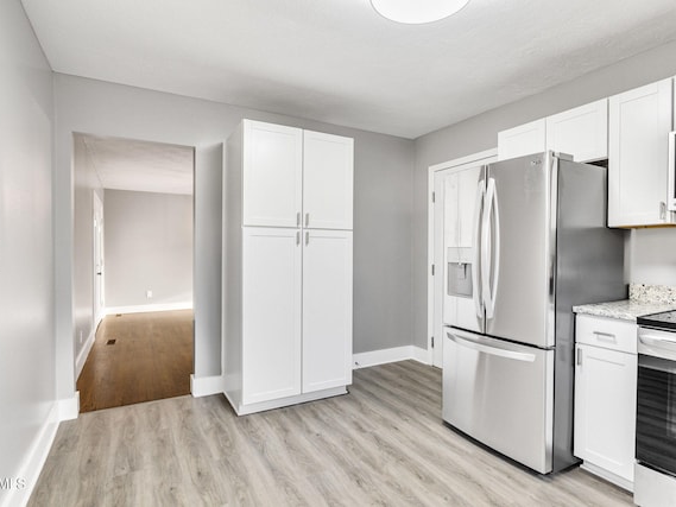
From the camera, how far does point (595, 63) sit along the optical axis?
266cm

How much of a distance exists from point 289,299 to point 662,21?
2.92 meters

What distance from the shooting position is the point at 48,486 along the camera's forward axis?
210 centimetres

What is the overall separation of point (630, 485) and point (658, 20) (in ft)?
8.27

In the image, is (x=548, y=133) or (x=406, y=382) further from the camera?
(x=406, y=382)

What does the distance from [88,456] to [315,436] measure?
1389 mm

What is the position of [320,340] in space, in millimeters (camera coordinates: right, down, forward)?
(-147, 717, 3233)

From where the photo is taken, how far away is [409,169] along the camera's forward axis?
4.51 meters

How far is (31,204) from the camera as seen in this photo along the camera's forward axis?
7.46 ft

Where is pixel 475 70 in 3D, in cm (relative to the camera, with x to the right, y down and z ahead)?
(100, -132, 281)

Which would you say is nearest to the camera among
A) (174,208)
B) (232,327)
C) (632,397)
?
(632,397)

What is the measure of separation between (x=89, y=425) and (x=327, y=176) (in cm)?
256

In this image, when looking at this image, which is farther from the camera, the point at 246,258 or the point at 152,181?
the point at 152,181

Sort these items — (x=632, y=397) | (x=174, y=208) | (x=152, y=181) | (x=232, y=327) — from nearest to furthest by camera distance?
(x=632, y=397) < (x=232, y=327) < (x=152, y=181) < (x=174, y=208)

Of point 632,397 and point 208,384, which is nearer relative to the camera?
point 632,397

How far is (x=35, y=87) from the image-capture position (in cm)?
236

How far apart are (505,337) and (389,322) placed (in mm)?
2086

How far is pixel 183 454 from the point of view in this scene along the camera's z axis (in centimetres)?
242

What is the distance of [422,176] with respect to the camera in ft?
14.5

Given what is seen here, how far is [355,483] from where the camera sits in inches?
83.6

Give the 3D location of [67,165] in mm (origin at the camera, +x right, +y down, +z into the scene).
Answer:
(-2031, -660, 2958)

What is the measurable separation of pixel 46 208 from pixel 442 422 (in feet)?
10.3

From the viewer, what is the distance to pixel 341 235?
10.9 ft
